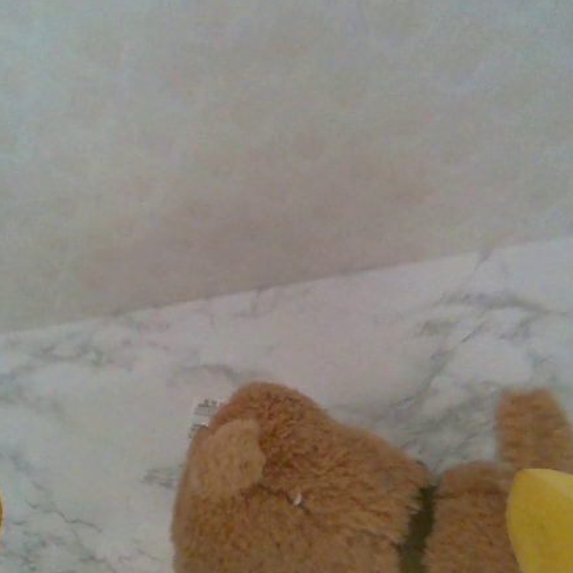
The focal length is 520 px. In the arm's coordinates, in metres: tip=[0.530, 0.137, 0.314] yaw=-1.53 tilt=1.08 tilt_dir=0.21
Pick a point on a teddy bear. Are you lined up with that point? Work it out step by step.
Teddy bear: pixel (316, 515)
Where the gripper would land if it went straight down: below the picture
Gap right in the picture ≈ -0.020 m
Gap up in the picture ≈ 0.034 m
Picture right, in the arm's axes = (cos(yaw), sin(yaw)) = (cos(-1.53), sin(-1.53)) = (0.041, -0.999)
Picture up, in the arm's axes = (-sin(yaw), cos(yaw)) = (0.999, 0.041)
Move = gap right × picture right + gap up × picture up = -0.020 × (0.041, -0.999) + 0.034 × (0.999, 0.041) = (0.033, 0.021) m
Target = tip + move = (0.530, 0.137) + (0.033, 0.021) = (0.563, 0.158) m
Distance to move = √(0.033² + 0.021²) = 0.039 m
Lined up (within 0.02 m)? 0.039 ≥ 0.02, so no
